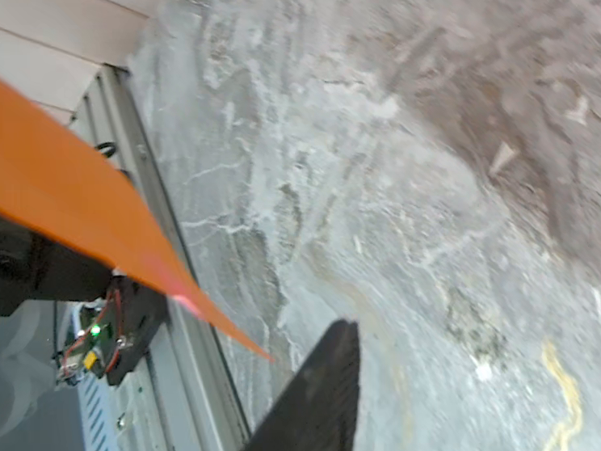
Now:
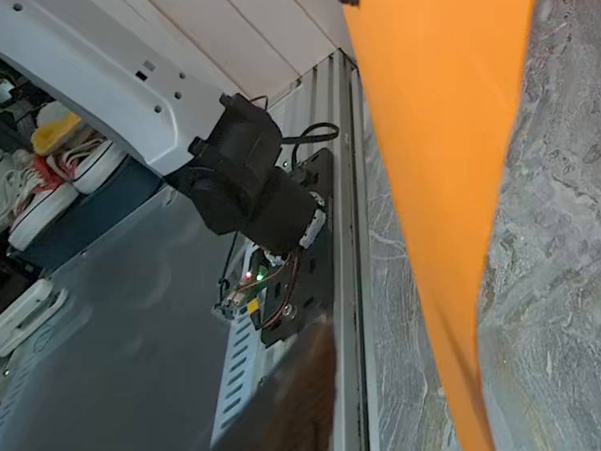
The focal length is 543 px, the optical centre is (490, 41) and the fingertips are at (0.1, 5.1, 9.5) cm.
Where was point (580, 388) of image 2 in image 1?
[385, 248]
